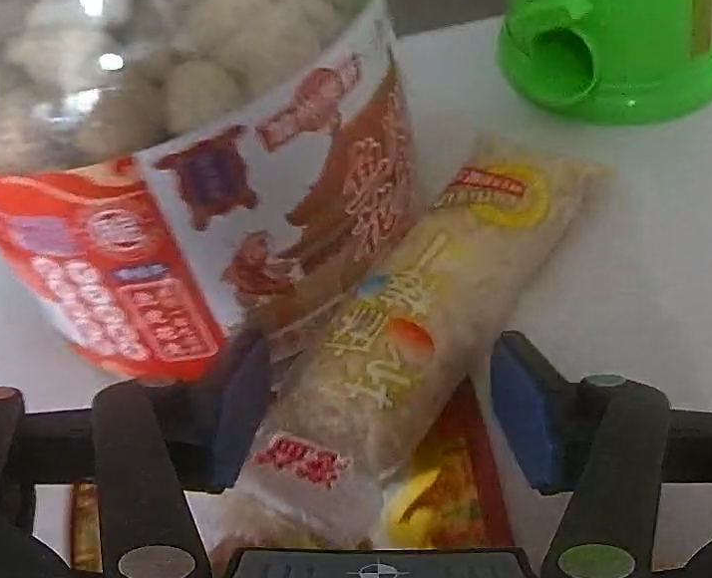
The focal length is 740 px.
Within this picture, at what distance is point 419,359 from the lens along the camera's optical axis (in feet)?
0.48

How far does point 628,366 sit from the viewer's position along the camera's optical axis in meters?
0.17

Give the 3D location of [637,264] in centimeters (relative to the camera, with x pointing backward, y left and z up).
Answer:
(-18.6, -7.3, 0.5)

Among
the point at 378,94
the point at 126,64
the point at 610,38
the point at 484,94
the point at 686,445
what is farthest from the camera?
the point at 484,94

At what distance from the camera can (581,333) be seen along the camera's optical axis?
6.95 inches

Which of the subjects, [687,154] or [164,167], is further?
[687,154]

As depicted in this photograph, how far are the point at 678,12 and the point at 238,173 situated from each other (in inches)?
5.64

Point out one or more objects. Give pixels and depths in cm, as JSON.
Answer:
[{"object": "peanut jar", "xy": [143, 67], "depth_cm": 12.7}]

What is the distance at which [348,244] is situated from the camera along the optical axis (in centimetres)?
16.9

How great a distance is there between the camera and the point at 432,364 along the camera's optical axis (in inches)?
5.75

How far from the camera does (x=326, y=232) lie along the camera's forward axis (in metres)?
0.16

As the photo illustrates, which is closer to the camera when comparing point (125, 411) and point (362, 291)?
point (125, 411)

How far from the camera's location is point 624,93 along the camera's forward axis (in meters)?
0.21

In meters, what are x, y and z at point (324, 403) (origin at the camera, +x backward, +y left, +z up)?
(-0.141, 0.006, -0.022)

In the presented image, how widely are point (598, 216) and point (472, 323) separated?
0.07 metres

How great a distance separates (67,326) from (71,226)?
0.04 metres

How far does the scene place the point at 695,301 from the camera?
174 mm

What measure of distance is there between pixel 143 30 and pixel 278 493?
8.8cm
